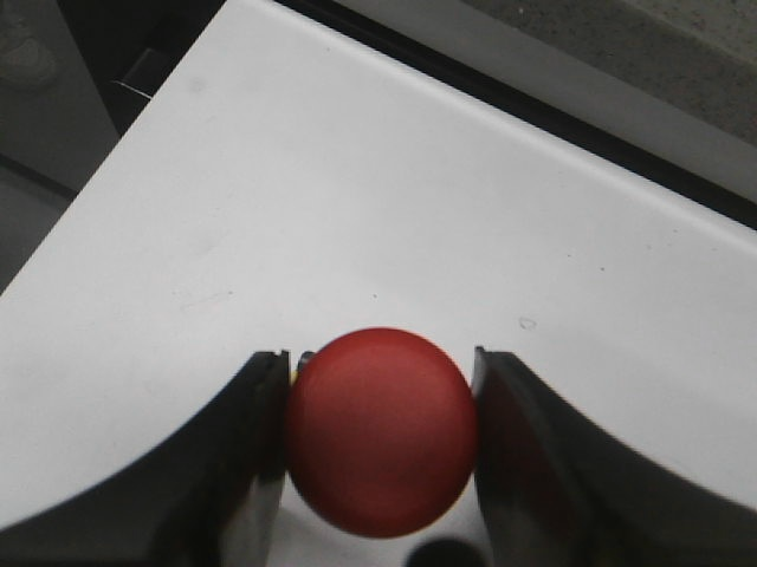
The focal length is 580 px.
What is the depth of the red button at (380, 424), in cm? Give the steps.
Physical size ≈ 3.7 cm
Endpoints: (380, 328), (380, 536)
Apparent size = 536 - 328 = 208 px
Distance = focal length * physical size / apparent size = 580 * 3.7 / 208 = 10.3 cm
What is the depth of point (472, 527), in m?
0.27
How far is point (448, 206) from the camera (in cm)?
32.1
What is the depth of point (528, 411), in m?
0.09
